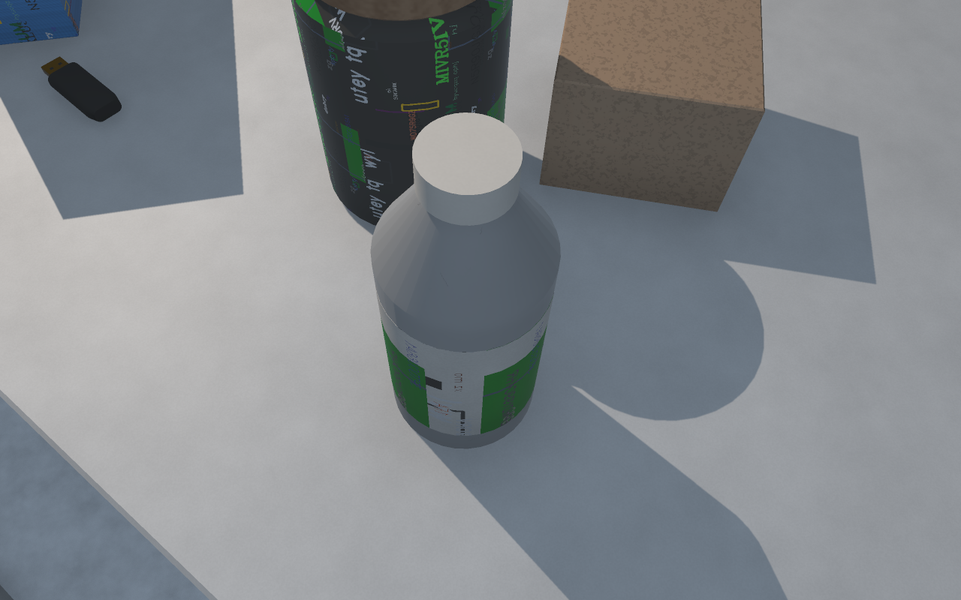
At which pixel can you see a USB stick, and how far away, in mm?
[82,89], 398 mm

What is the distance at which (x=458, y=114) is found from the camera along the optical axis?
20.9 cm

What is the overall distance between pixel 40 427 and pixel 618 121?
28.1 cm

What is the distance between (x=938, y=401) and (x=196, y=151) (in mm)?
377

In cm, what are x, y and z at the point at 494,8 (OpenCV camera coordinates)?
(0.5, -10.8, 27.4)

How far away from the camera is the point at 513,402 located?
0.284 metres

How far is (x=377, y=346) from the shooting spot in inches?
13.07

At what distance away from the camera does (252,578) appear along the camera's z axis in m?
0.279

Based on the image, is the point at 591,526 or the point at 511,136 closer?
the point at 511,136

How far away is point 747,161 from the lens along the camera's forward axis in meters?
0.397

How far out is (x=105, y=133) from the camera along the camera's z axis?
0.395 metres

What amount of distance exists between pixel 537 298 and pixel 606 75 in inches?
5.69

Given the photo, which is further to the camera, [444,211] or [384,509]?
[384,509]

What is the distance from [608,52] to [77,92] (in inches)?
11.03

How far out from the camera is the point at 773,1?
1.539 feet

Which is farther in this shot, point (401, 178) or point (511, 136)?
point (401, 178)

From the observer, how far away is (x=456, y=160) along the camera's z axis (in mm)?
199

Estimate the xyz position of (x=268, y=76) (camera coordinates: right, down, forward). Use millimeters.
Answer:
(-120, -127, 421)

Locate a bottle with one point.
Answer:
[465, 283]
